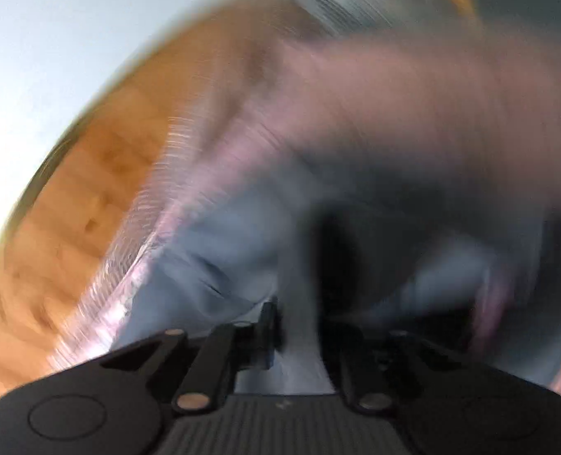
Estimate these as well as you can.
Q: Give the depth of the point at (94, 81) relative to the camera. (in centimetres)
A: 33.8 centimetres
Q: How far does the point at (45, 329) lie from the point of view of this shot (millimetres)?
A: 414 millimetres
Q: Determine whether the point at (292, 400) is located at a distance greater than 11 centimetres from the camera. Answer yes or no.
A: No
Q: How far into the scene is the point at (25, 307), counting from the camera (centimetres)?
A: 38.7 centimetres
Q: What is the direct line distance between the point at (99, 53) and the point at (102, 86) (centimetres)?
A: 5.1 centimetres
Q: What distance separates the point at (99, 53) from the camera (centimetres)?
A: 32.4 centimetres
